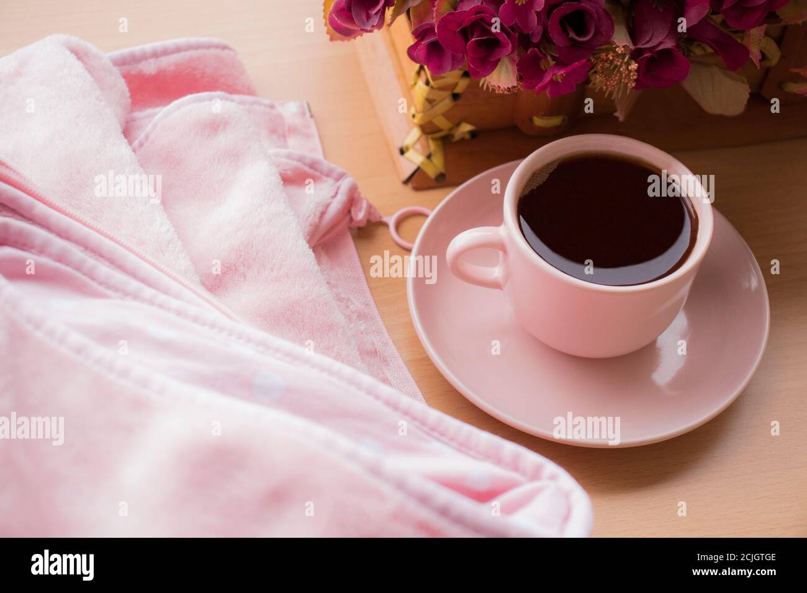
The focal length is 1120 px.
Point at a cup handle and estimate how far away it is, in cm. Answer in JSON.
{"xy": [477, 244], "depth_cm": 45.1}
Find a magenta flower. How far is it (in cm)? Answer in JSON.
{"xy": [550, 74], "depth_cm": 44.5}
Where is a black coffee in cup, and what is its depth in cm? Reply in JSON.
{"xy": [607, 220], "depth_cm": 45.0}
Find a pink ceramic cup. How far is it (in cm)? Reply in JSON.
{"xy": [567, 294], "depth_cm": 42.9}
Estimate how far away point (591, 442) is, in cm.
43.7
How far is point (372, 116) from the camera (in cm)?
55.7
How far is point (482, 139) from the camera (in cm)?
54.5
